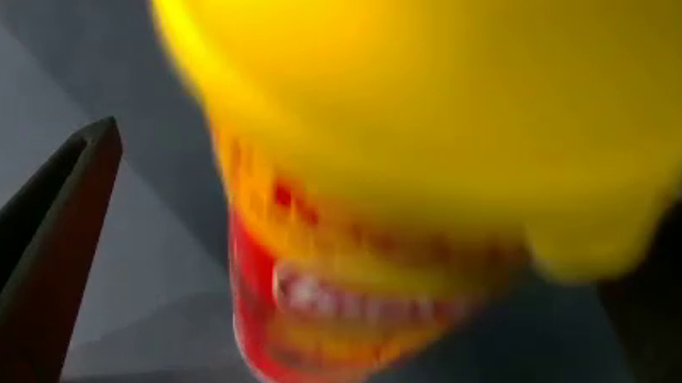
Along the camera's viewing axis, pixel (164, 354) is twenty-three centimetres out.
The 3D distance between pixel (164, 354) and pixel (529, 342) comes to fifteen centimetres.
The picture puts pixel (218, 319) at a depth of twenty-four centimetres.
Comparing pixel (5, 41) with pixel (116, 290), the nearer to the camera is pixel (116, 290).
